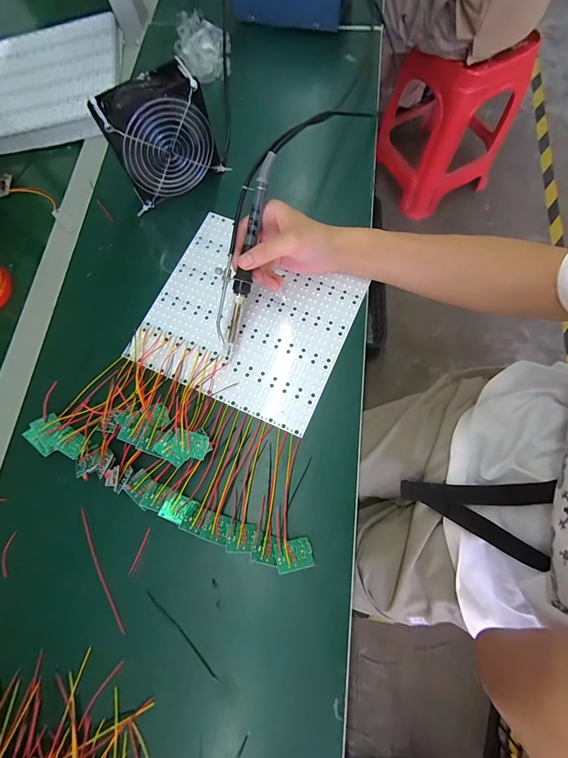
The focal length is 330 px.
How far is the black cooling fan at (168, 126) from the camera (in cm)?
40.3
